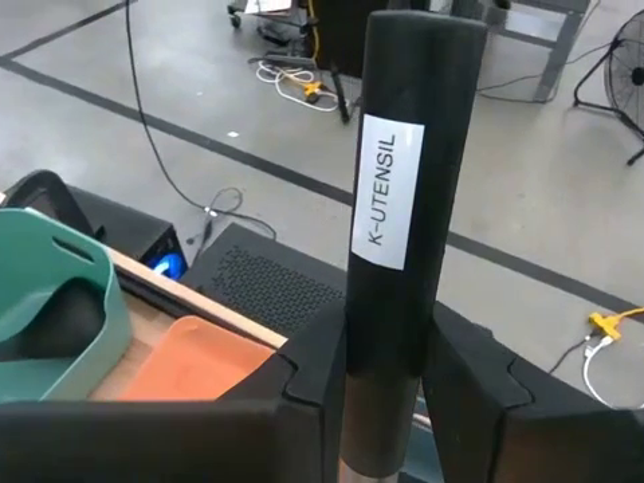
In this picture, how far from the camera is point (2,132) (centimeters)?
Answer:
214.5
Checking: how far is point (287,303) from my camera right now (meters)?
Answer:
0.718
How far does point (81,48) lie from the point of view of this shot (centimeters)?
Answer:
263.3
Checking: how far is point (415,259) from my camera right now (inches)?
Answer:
3.3
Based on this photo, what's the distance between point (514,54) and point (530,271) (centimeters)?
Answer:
166.4
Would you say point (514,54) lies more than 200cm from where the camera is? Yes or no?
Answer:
Yes.
